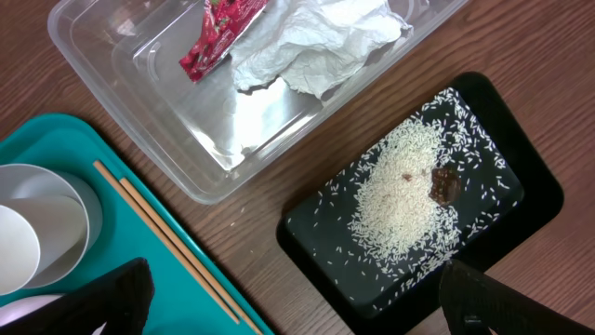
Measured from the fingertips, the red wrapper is twenty-six centimetres away.
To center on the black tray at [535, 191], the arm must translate right.
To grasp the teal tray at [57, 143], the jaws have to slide left.
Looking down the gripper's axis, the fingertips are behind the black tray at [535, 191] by twenty-four centimetres.
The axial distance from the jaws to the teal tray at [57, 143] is twenty-three centimetres.
